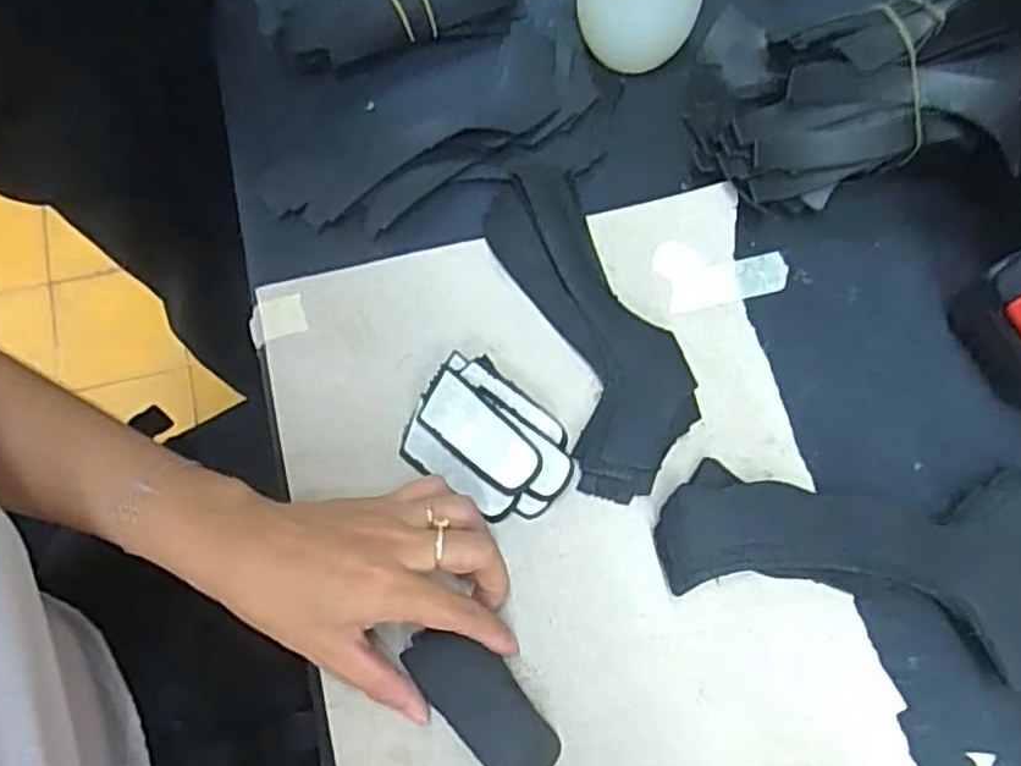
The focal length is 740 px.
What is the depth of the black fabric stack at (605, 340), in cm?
41.0
